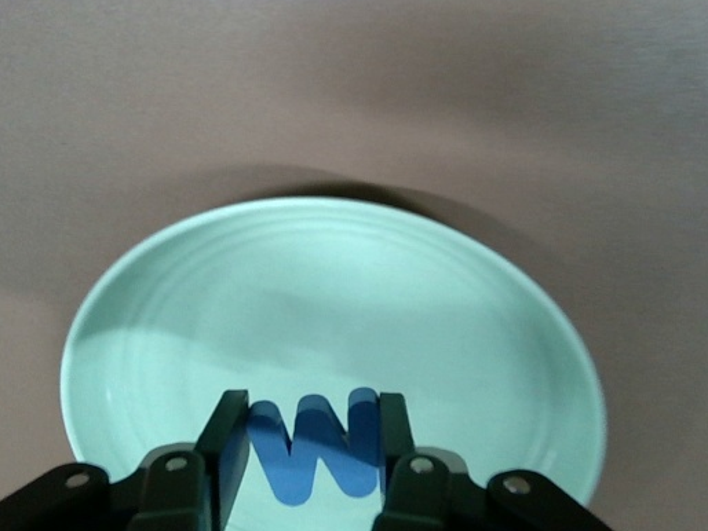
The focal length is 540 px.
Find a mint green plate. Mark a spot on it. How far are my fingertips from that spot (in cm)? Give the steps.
Where the fingertips would meet: pixel (312, 437), depth ≈ 16.4 cm
Mint green plate: pixel (284, 299), depth ≈ 20.0 cm
Forward = object depth - fingertip depth = 20.0 - 16.4 = 3.6 cm
Right of the fingertips ≈ -1.3 cm
Down from the fingertips ≈ -3.8 cm
Total distance = √(forward² + right² + down²) = √(3.6² + (-1.3)² + (-3.8)²) = 5.4 cm
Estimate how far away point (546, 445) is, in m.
0.21
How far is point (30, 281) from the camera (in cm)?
21.0
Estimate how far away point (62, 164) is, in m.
0.19
